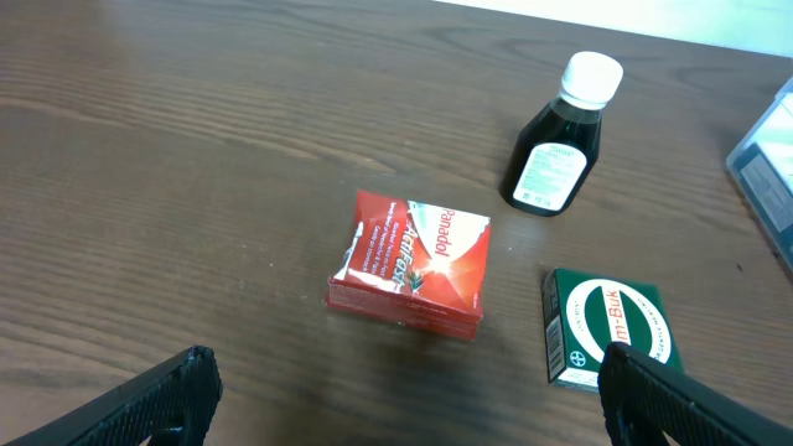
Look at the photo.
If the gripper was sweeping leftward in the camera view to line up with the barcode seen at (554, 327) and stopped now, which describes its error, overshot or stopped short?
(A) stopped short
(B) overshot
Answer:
B
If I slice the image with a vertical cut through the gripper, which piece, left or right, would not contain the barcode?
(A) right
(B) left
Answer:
B
